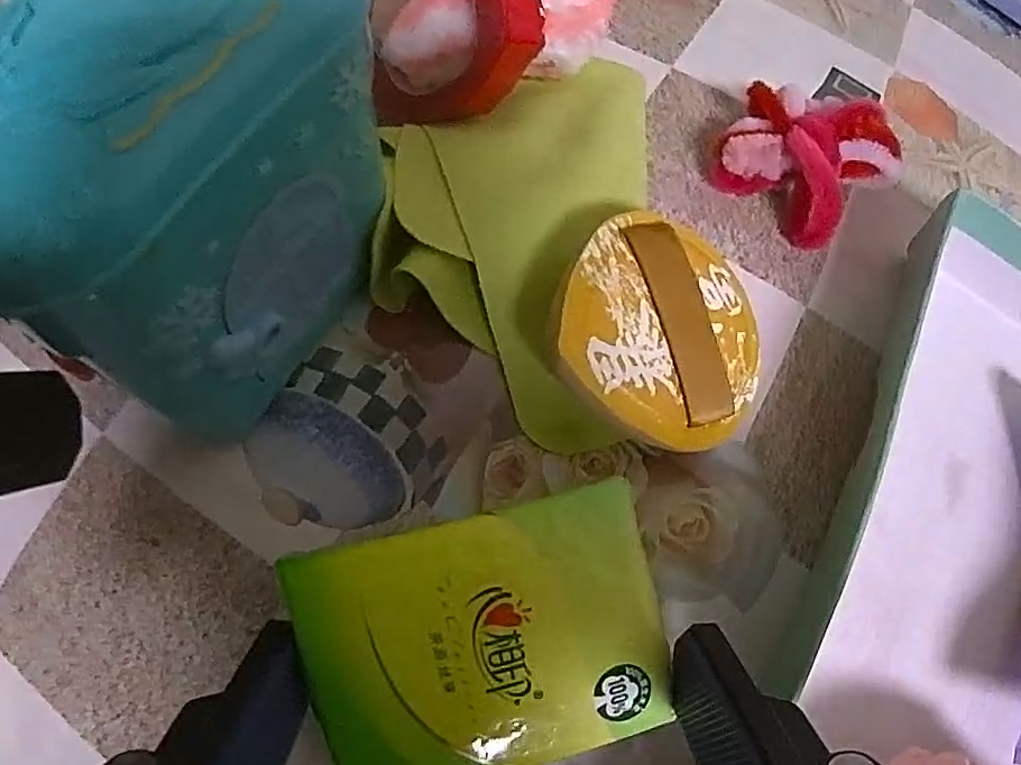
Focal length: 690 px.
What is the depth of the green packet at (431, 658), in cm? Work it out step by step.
Physical size ≈ 6.1 cm
Endpoints: (309, 688), (657, 604)
Apparent size = √((657 − 309)² + (688 − 604)²) = 358 px
Distance from the camera = focal length × physical size ÷ apparent size = 690 × 6.1 ÷ 358 = 11.8 cm
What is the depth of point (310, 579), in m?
0.109
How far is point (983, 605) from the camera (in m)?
0.133
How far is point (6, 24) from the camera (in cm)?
8.3
